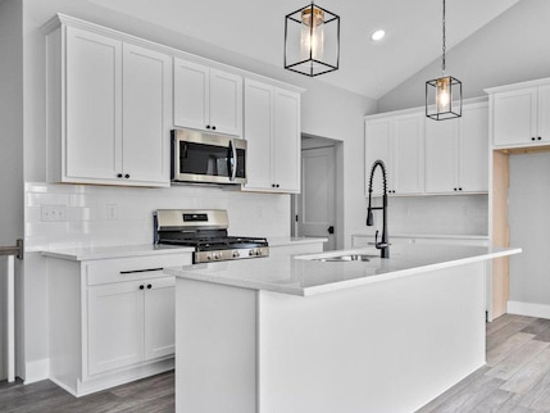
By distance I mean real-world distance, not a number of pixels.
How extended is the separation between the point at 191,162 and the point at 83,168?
842 mm

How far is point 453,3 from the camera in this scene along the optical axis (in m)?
4.89

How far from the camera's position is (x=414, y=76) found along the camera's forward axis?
605 cm

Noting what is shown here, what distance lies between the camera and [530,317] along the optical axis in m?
4.92

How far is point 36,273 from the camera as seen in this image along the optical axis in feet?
11.2

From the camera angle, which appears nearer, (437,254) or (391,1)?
(437,254)

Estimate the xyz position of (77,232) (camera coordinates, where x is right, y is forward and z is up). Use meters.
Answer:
(-1.41, 3.59, -0.19)

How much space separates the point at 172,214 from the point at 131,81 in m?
1.10

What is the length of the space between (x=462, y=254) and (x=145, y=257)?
79.6 inches

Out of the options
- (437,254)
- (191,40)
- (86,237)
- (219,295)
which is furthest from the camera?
(191,40)

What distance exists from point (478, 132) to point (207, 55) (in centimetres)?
292

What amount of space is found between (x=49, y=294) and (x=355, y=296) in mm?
2263

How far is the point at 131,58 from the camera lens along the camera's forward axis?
360 cm

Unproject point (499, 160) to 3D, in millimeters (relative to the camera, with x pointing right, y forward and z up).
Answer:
(2350, 4910, 476)

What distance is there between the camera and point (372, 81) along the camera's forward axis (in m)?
5.96

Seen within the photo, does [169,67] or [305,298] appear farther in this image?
[169,67]

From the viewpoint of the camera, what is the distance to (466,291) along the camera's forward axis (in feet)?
10.6

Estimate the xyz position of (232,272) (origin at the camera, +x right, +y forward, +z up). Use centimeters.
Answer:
(-17, 201, -27)

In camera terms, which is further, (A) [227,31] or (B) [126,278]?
(A) [227,31]

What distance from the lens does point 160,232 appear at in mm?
4019

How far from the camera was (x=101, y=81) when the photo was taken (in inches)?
136

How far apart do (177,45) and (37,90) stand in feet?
4.10

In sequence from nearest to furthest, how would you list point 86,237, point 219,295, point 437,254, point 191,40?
1. point 219,295
2. point 437,254
3. point 86,237
4. point 191,40
